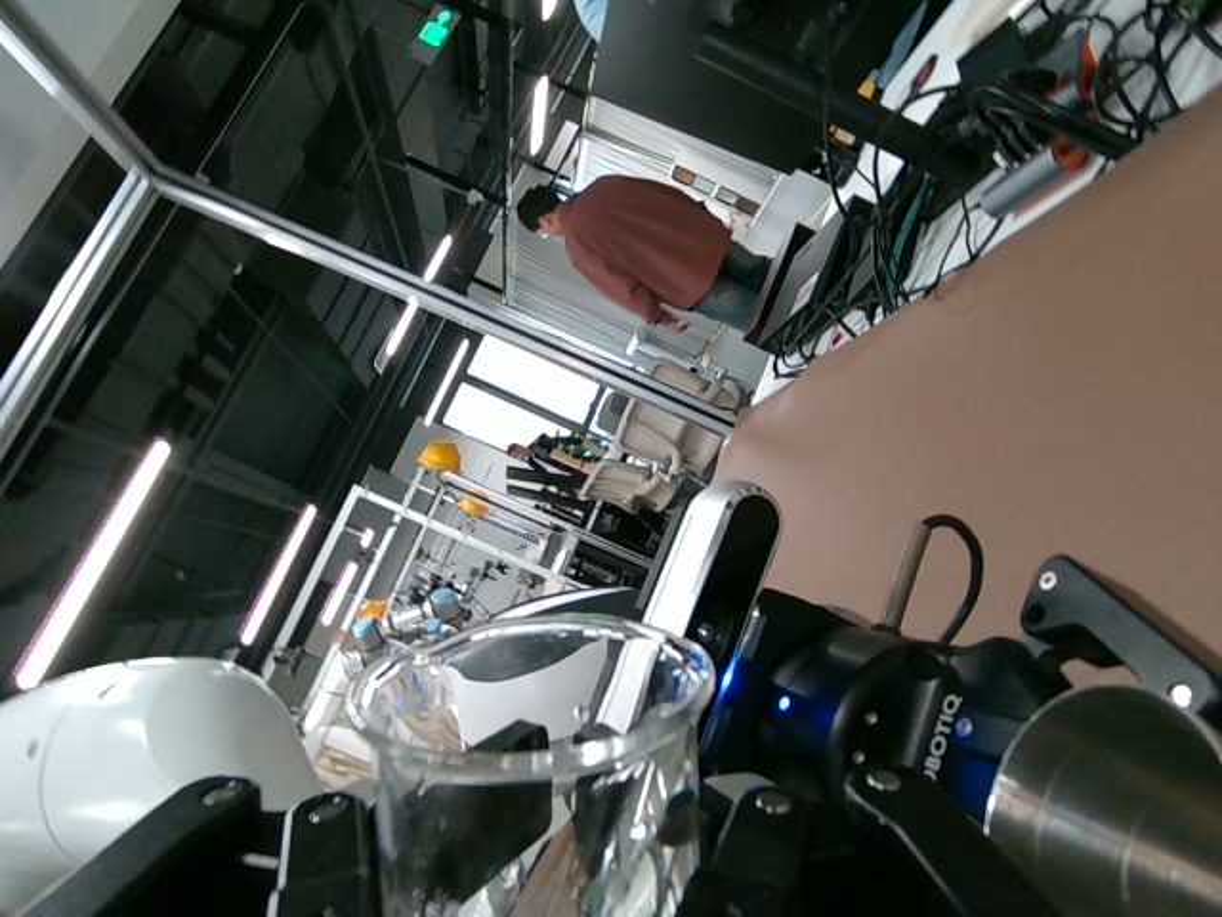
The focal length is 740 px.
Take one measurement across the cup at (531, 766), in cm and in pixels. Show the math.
True span ≈ 4.5 cm
Edge pixels: (375, 766), (695, 766)
Apparent span = 695 - 375 = 320 px
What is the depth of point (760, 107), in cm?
93.5
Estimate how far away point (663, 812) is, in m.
0.10
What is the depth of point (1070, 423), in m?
0.45
